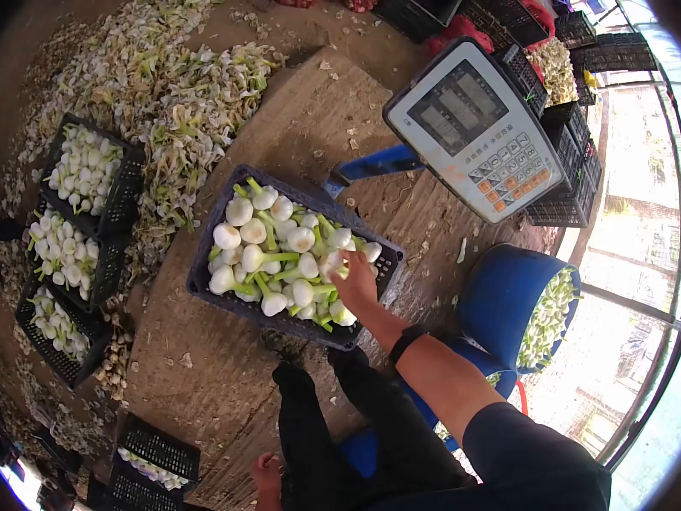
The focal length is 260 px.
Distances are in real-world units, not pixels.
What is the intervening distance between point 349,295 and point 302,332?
0.191 m

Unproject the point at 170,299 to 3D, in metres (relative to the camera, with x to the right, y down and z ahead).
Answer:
(-0.598, 0.159, 0.775)

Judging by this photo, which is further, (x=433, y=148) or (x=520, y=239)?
(x=520, y=239)

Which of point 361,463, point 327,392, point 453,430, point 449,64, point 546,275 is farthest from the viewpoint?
point 361,463

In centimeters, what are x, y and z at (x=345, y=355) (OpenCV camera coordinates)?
(2.0, 38.1, 95.3)

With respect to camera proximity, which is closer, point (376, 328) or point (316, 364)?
point (376, 328)

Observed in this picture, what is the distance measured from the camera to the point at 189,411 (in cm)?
89.0

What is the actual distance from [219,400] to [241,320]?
42.2 centimetres

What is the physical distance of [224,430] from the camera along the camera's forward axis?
0.961 metres

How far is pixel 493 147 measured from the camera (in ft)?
0.875

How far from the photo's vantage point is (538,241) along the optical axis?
153.8 cm

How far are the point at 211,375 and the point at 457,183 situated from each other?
1.063m

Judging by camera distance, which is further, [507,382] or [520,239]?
[520,239]

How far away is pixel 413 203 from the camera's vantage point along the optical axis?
1.000 metres

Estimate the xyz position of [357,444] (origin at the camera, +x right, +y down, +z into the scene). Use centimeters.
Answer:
(10.5, 108.8, 122.8)

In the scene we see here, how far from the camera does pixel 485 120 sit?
0.244m

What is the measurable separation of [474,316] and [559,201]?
84.5cm

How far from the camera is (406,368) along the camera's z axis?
0.404 m

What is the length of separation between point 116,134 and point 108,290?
2.069 feet

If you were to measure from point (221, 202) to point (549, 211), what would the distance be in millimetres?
1689

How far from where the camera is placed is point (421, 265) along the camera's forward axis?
108.3 cm

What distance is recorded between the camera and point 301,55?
0.826 meters

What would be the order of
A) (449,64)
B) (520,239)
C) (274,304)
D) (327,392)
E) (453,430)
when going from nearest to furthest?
(449,64), (453,430), (274,304), (327,392), (520,239)
